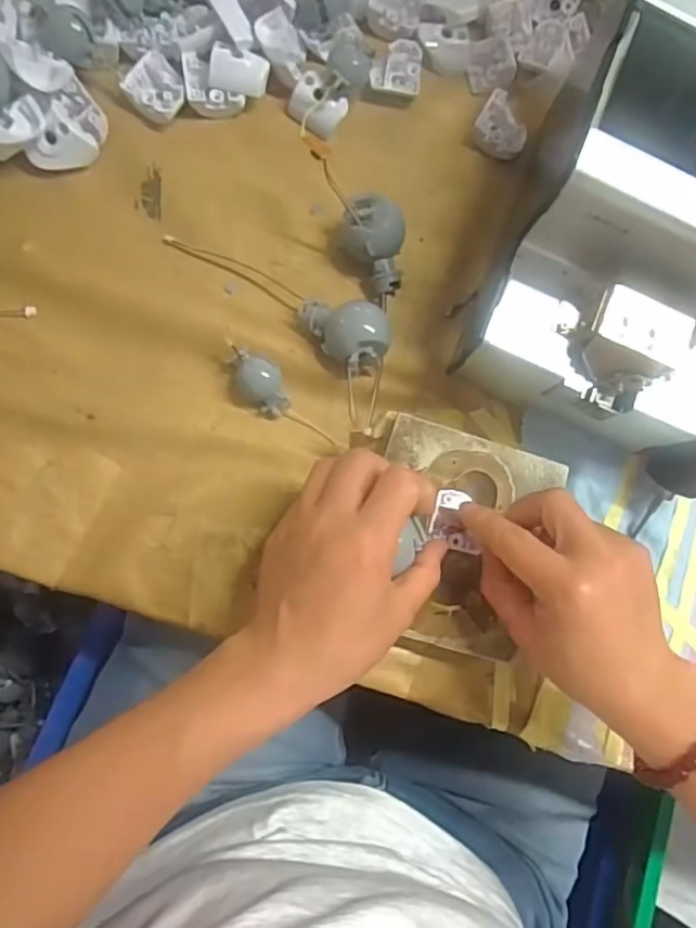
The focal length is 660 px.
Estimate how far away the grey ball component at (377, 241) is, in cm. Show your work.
Opposite edges: (386, 197), (376, 299)
Actual span ≈ 5.8 cm
Apparent span = √((386 - 376)² + (299 - 197)²) = 102 px
Distance = focal length · actual span / apparent span = 660 · 5.8 / 102 = 37.5 cm
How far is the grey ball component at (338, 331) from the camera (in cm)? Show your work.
Opposite edges: (298, 322), (389, 322)
Actual span ≈ 5.2 cm
Apparent span = 389 - 298 = 91 px
Distance = focal length · actual span / apparent span = 660 · 5.2 / 91 = 37.7 cm
